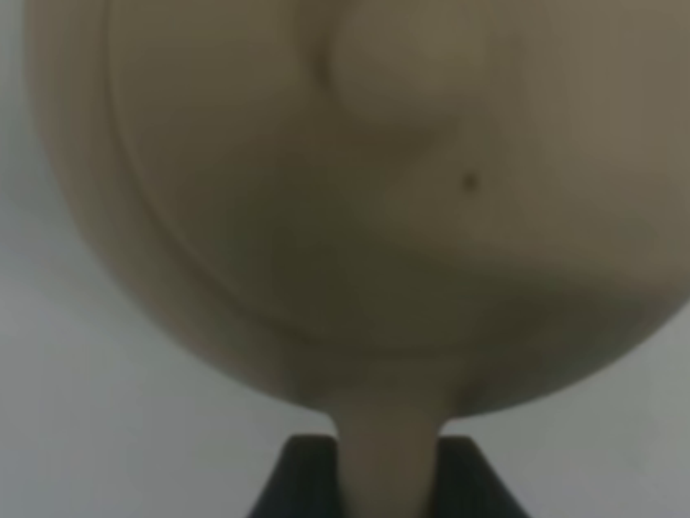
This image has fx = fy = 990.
The spot at (561, 489) is how far from the camera?
(a) 390mm (b) 191mm (c) 93mm (d) 46mm
Answer: b
Tell me the distance from the camera to the spot at (10, 479).
(a) 392mm (b) 760mm (c) 202mm
Answer: c
How far is it from the spot at (159, 517) over to the spot at (649, 438)?
(a) 96mm (b) 144mm (c) 218mm (d) 328mm
Answer: a
Camera distance of the spot at (649, 438)?
(a) 1581mm (b) 184mm (c) 772mm (d) 377mm
Answer: b
